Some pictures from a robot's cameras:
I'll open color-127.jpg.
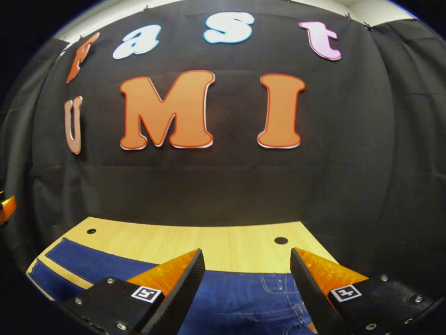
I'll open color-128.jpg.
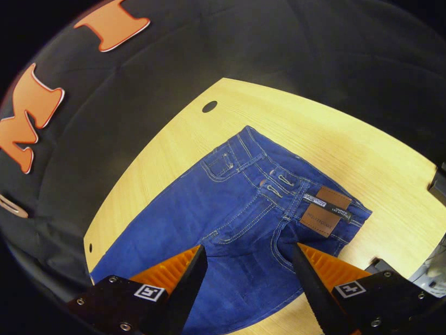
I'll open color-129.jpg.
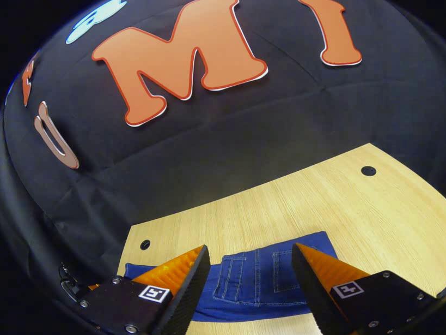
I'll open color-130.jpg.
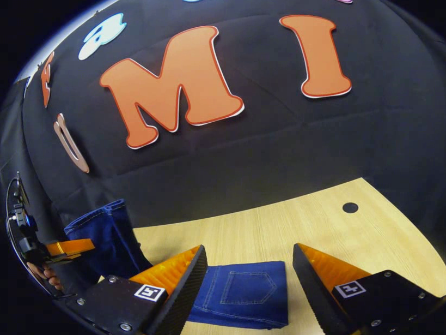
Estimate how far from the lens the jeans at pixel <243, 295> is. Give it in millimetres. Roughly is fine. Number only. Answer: 295
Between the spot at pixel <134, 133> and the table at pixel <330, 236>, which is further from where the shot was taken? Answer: spot at pixel <134, 133>
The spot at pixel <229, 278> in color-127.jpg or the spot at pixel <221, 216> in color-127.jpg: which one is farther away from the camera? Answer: spot at pixel <221, 216> in color-127.jpg
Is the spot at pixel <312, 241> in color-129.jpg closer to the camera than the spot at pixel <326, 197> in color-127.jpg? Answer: yes
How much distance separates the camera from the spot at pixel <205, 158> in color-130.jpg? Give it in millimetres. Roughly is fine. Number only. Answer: 503
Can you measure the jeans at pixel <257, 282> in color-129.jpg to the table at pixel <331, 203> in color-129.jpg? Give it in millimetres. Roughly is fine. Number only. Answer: 314
